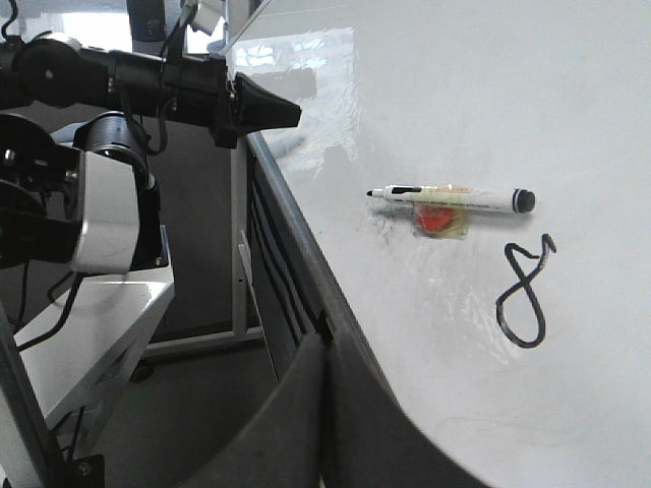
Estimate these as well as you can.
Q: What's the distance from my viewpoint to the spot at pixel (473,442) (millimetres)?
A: The depth is 280 millimetres.
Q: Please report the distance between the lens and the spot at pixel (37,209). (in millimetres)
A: Looks like 336 millimetres.
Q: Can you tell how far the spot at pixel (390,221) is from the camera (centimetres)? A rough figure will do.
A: Close to 41 centimetres.
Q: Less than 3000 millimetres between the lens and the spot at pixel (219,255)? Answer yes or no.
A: Yes
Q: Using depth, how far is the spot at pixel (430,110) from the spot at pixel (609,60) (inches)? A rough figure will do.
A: About 6 inches apart.
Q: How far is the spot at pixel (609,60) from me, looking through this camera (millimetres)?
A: 334 millimetres from the camera.
